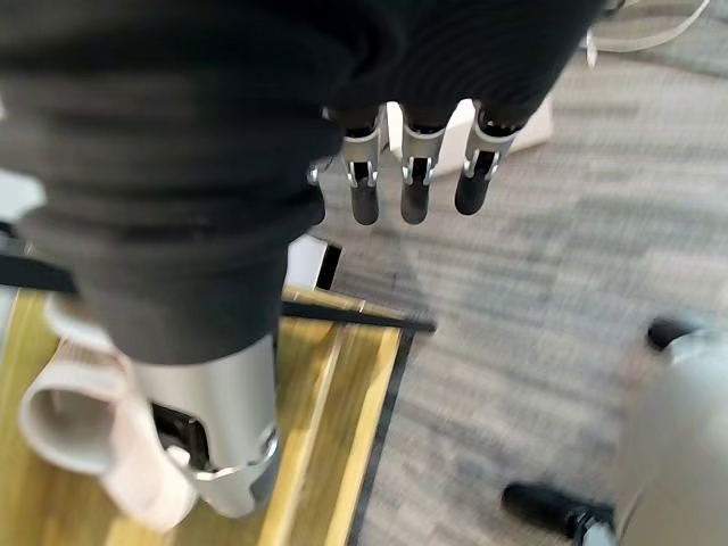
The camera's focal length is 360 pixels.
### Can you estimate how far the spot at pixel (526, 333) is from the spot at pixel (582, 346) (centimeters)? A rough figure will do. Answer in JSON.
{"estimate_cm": 8}

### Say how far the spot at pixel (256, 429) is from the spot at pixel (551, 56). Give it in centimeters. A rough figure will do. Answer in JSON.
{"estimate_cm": 9}

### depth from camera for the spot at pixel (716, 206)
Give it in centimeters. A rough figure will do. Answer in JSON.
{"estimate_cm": 51}

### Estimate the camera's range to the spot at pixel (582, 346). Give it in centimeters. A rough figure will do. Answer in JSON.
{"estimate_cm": 57}

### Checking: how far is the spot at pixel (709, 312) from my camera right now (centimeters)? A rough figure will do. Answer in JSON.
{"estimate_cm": 49}

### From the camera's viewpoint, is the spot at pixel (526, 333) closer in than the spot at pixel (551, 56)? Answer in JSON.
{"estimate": false}

